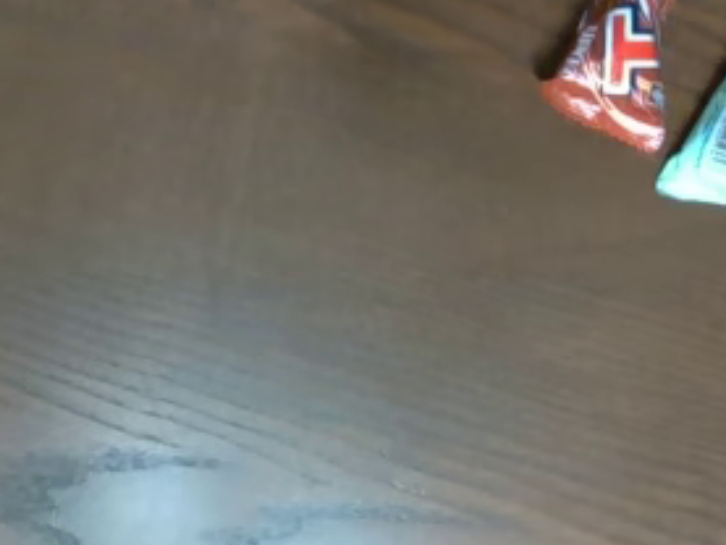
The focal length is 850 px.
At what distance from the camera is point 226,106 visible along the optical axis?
0.354 meters

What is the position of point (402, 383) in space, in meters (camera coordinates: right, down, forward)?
(0.016, 0.047, 0.362)

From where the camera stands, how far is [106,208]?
1.160ft

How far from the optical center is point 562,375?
14.38 inches

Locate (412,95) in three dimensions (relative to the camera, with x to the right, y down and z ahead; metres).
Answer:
(0.021, -0.075, 0.357)

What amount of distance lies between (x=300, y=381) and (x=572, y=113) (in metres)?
0.158

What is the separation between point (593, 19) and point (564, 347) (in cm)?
13.5

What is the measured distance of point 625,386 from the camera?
14.43 inches

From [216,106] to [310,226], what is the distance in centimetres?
6.4

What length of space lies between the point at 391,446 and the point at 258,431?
0.186ft

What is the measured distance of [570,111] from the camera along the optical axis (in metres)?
0.346

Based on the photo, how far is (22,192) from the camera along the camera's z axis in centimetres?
35.2

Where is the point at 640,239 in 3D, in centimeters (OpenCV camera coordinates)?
(11.8, -1.4, 36.4)

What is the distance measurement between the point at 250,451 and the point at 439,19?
199mm

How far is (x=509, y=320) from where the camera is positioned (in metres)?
0.363

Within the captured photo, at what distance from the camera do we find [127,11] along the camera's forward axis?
35.0 cm

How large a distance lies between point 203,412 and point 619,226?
19.3cm

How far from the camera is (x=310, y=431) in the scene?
0.361m
